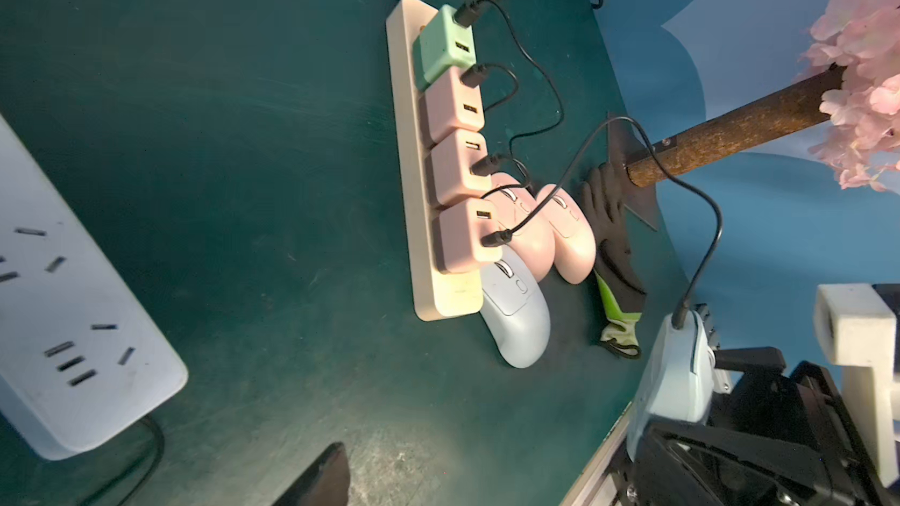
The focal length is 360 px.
Input: Does the robot need to move its hand up or down, as its camera sees things, to point at the pink chargers?
Output: up
Input: Does the TCP fall short of the pink chargers after 20 cm along its heading? (Y/N)
Output: N
Input: Looking down from my wrist, is the pink chargers off to my left? (Y/N)
Output: Y
